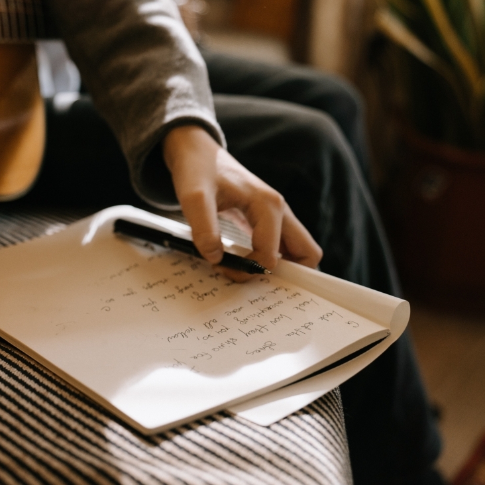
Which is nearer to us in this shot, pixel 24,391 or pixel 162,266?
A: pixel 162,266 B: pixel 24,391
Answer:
B
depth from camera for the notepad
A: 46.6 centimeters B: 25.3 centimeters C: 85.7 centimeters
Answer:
A
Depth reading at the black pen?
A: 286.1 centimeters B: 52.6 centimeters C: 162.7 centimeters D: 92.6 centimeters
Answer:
B
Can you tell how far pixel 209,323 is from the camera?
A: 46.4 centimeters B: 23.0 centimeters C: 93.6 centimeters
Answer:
A
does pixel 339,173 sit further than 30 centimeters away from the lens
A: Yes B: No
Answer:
A
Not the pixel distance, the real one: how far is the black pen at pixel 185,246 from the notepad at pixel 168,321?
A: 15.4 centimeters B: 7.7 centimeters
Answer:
B
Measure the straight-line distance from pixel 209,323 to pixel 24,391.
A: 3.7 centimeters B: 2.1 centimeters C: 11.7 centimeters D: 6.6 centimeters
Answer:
C
